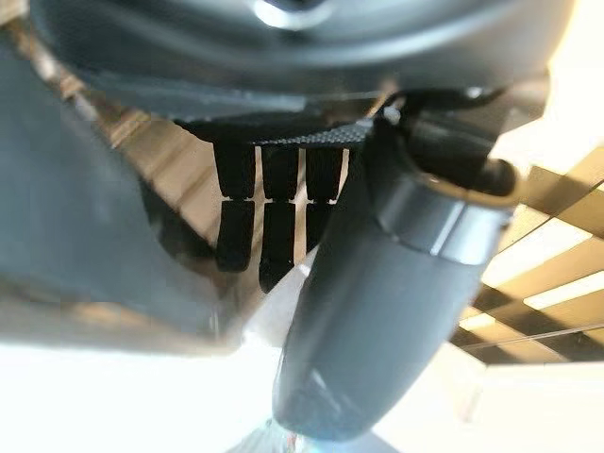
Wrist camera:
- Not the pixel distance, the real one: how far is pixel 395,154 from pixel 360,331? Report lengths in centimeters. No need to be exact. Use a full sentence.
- The segment joining pixel 395,154 and pixel 360,331 has a length of 4 cm.
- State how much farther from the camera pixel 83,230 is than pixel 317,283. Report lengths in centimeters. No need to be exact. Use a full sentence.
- The distance from the camera to pixel 83,230 minus the distance to pixel 317,283 comes out to 3 cm.
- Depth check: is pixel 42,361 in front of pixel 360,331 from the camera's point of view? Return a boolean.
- False
